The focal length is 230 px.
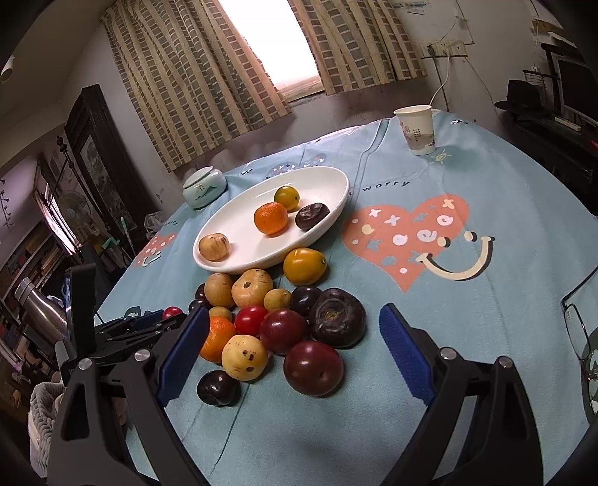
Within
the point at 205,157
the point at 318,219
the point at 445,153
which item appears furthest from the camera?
the point at 205,157

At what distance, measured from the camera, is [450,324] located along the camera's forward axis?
0.442 ft

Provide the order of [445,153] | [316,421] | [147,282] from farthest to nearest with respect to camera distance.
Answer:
1. [147,282]
2. [445,153]
3. [316,421]

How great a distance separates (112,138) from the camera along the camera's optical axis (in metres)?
1.15

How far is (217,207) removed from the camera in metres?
0.55

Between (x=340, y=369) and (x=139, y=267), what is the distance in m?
0.54

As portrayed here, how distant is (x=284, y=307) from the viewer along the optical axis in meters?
0.21

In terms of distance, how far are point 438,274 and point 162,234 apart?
65.4 cm

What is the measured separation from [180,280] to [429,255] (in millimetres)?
356

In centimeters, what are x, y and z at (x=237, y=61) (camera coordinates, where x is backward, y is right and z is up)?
(-78.9, -27.3, 84.7)

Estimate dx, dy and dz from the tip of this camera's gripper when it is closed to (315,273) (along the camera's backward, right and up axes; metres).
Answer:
(-0.089, 0.017, 0.008)

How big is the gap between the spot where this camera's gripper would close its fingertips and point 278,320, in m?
0.05

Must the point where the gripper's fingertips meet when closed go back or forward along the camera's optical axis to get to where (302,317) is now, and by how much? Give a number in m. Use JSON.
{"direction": "forward", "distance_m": 0.045}

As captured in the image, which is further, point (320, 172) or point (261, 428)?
point (320, 172)

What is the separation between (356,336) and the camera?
15.5 centimetres

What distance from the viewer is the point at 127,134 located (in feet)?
3.96

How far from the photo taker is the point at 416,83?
77.6 centimetres

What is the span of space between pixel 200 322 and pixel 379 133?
0.57 meters

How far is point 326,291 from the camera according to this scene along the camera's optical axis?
0.19m

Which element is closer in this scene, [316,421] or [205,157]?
[316,421]

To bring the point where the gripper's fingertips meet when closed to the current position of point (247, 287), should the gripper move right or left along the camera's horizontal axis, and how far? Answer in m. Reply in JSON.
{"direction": "left", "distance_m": 0.050}

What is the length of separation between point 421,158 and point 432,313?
0.965ft

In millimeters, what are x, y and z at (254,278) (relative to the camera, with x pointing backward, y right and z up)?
(-230, -42, -35)

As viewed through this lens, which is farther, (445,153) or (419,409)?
(445,153)

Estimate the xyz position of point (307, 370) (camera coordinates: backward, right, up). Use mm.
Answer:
(-128, 7, -78)

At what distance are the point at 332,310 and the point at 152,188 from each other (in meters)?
1.80

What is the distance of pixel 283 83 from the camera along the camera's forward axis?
3.095 ft
